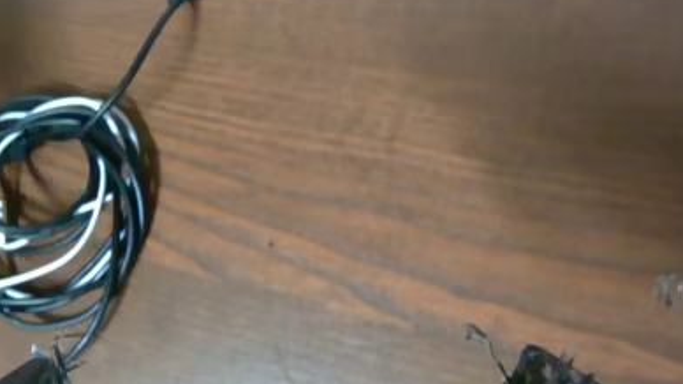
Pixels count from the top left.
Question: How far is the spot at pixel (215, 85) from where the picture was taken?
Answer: 0.325 meters

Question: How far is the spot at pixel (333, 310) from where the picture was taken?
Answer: 0.286 meters

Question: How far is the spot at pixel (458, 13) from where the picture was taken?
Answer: 0.311 meters

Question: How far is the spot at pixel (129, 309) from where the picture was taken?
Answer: 0.303 meters

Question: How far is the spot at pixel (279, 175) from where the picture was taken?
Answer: 0.306 meters

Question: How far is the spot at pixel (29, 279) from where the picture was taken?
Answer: 0.297 meters

